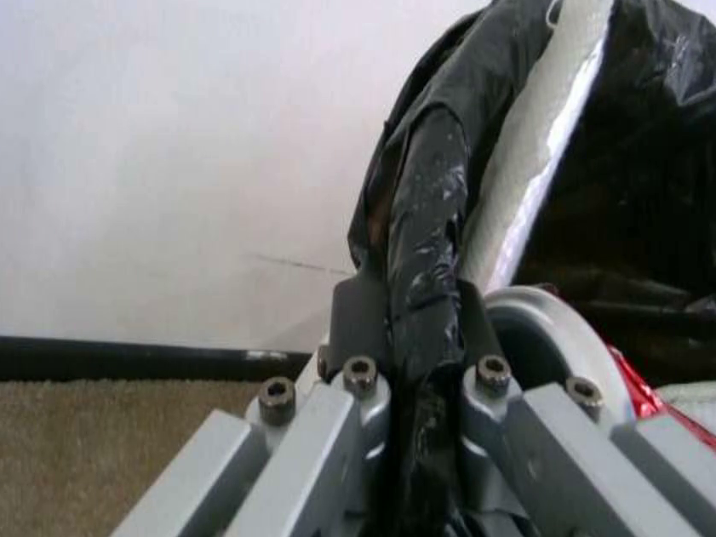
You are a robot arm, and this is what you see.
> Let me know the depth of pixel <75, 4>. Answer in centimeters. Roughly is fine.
About 23 centimeters
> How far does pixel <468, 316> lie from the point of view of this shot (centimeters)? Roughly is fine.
About 10 centimeters
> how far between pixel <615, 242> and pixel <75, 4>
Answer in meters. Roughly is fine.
About 0.30 meters
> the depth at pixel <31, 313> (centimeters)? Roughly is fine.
About 39 centimeters
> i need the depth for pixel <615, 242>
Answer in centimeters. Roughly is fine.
About 20 centimeters
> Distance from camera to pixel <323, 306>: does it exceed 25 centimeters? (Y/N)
Y
